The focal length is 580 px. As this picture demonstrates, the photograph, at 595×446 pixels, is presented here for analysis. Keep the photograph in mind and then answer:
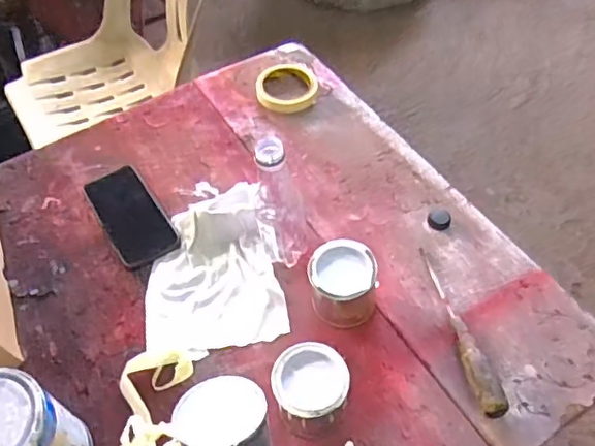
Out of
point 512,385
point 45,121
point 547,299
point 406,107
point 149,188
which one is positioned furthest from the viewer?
point 406,107

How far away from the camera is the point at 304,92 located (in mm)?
912

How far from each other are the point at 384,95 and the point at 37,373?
154.2 centimetres

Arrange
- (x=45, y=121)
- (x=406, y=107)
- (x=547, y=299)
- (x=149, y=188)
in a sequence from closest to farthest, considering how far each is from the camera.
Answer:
(x=547, y=299) < (x=149, y=188) < (x=45, y=121) < (x=406, y=107)

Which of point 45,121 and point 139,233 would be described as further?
point 45,121

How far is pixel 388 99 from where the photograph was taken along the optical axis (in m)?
1.95

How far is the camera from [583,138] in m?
1.78

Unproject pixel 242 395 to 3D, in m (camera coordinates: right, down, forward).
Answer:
(-0.048, 0.151, 0.509)

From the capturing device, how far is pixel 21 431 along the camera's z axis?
491 mm

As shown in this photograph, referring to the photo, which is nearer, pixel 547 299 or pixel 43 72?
pixel 547 299

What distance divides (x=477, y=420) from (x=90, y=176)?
59.4 cm

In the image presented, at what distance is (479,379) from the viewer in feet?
1.97

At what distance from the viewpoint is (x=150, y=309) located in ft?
2.27

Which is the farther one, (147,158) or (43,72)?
(43,72)

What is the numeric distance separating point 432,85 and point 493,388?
1.57 m

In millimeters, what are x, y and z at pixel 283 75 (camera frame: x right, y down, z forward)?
(-22, -235, 933)

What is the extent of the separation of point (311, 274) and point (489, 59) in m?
1.74

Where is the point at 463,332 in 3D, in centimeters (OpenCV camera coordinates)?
(18.3, 12.2, 64.5)

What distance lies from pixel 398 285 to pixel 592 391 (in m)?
0.23

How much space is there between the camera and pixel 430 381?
0.63 meters

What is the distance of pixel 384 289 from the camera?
69.7 cm

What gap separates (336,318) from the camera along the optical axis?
0.68 metres

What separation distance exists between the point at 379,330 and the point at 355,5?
172.5 centimetres
